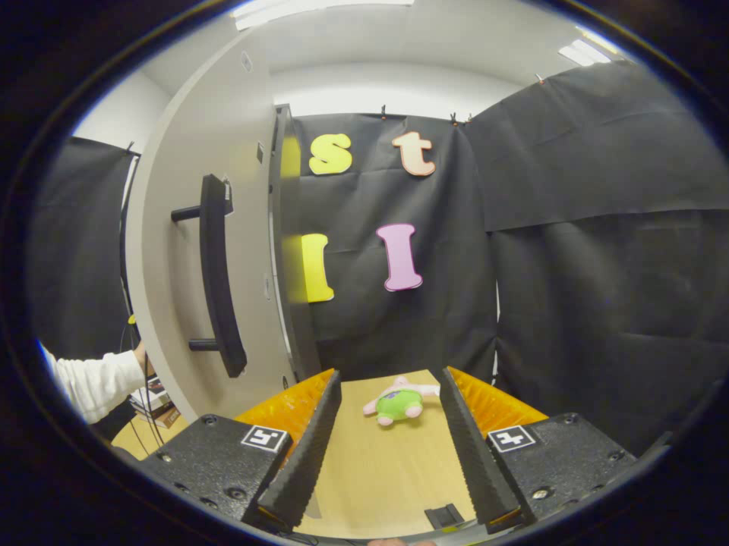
> Depth to the spot at (309, 105), please.
1) 103.8 cm
2) 61.3 cm
1)
> Which sits closer to the camera, the spot at (339, 105) or the spot at (430, 453), in this frame?
1) the spot at (430, 453)
2) the spot at (339, 105)
1)
> Determine the distance from the spot at (430, 453) to the spot at (573, 359).
1) 33.5 cm
2) 20.8 cm
3) 54.1 cm
4) 87.3 cm
4)
